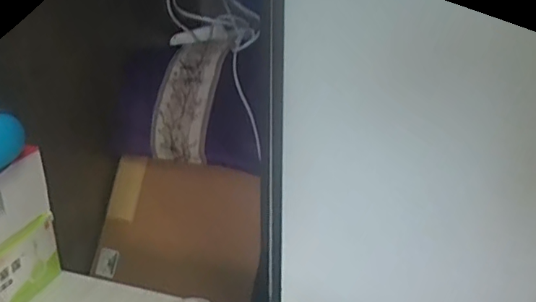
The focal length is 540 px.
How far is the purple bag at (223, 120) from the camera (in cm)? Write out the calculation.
Edge pixels: (116, 102), (256, 102)
Physical size ≈ 20.3 cm
Apparent size = 256 − 116 = 140 px
Distance = focal length × physical size / apparent size = 540 × 20.3 / 140 = 78.3 cm
